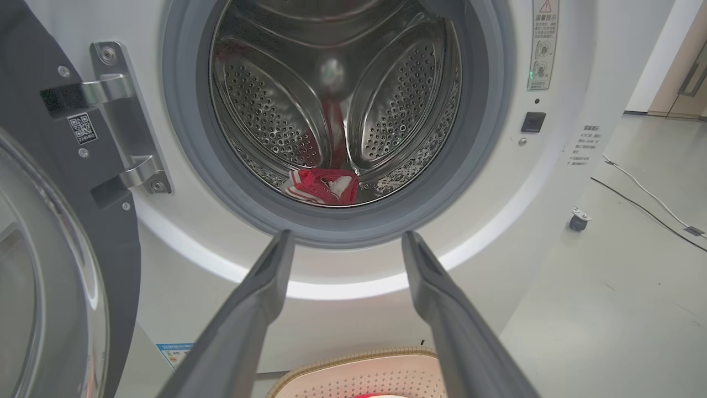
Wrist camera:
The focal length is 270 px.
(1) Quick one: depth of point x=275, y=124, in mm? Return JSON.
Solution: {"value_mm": 569}
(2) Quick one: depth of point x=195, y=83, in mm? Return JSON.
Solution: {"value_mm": 217}
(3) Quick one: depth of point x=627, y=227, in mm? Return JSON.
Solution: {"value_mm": 887}
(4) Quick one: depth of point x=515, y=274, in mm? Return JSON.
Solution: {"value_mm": 368}
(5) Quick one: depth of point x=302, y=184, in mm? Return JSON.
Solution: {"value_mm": 361}
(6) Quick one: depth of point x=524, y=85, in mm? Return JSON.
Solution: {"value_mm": 246}
